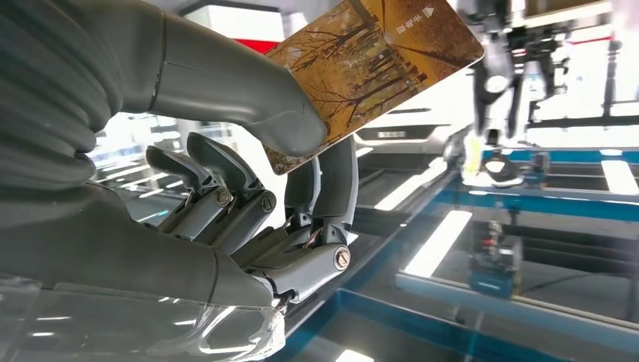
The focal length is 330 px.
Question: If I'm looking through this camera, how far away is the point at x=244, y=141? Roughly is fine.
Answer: Approx. 332 centimetres.

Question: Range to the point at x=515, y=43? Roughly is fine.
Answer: Approx. 169 centimetres.

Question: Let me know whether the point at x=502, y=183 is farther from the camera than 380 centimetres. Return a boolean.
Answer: False

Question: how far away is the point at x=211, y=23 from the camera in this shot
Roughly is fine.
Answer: Approx. 310 centimetres.

